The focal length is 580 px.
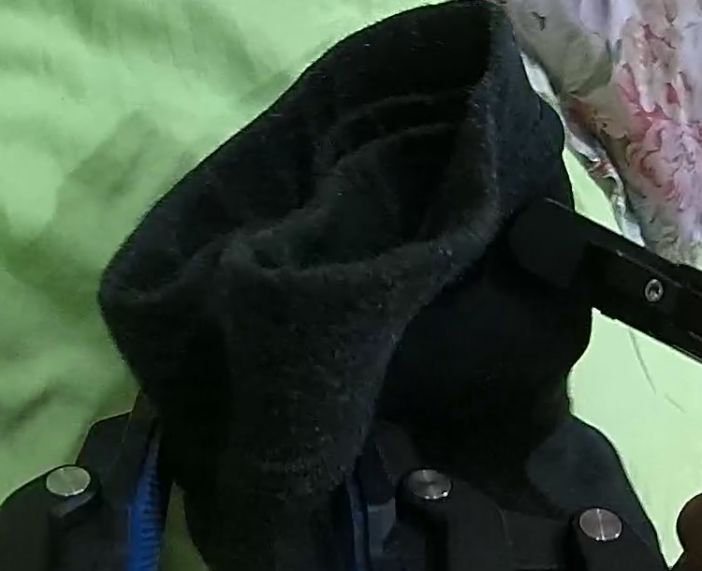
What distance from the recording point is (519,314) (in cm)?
15.0

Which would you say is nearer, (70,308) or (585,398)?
(70,308)

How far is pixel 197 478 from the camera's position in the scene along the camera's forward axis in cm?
9.2

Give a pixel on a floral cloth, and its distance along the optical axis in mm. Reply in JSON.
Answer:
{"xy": [617, 8], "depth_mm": 393}

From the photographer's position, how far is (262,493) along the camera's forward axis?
8.3cm

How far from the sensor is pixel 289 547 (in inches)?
3.56

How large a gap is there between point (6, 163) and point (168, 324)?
0.070 m

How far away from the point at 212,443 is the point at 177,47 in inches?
5.03

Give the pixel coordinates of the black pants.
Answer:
(336, 270)

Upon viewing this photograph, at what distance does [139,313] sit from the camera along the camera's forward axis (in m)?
0.084

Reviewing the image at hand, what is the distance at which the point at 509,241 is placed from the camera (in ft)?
0.466

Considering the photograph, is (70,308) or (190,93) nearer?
(70,308)

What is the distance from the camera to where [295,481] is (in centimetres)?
8.1

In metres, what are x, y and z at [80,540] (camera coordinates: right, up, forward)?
(-0.035, -0.036, 0.067)

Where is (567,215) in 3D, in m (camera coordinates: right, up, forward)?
(0.055, 0.016, 0.136)

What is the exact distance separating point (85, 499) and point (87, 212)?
0.080 metres

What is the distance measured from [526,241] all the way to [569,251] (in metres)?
0.011

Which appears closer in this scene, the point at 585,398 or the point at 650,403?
the point at 585,398

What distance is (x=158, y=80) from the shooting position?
0.506 ft
